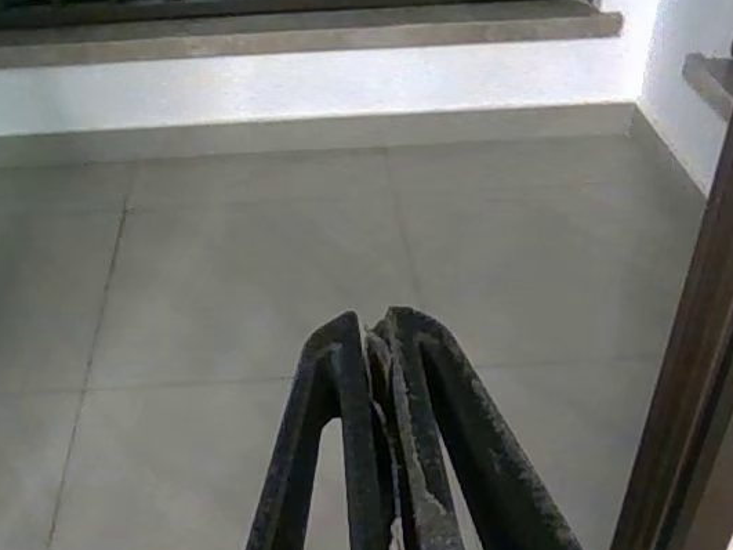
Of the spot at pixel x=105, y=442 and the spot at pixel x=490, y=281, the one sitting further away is the spot at pixel x=490, y=281.
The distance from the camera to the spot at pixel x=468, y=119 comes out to 2.20 meters.
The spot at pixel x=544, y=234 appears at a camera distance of 1.78 meters.
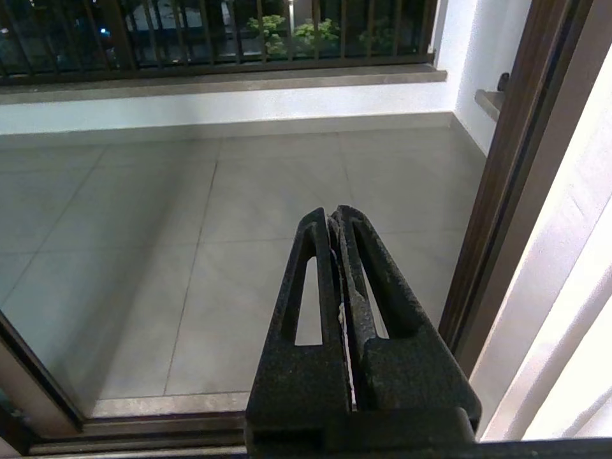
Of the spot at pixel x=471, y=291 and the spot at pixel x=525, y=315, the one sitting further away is the spot at pixel x=471, y=291.
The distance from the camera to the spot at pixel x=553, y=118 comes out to 0.37 meters.
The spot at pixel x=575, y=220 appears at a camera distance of 0.37 meters.
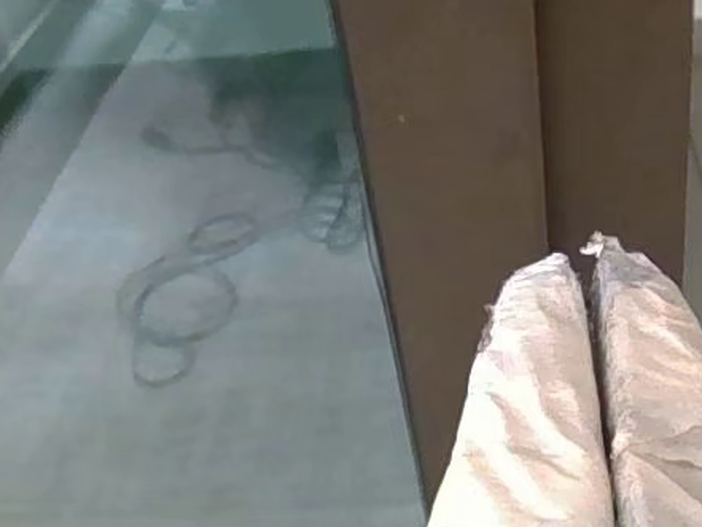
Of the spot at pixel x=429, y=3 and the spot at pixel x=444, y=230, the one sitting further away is the spot at pixel x=444, y=230.
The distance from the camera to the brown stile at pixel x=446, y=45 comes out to 0.45 meters.
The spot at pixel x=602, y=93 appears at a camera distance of 0.48 meters.
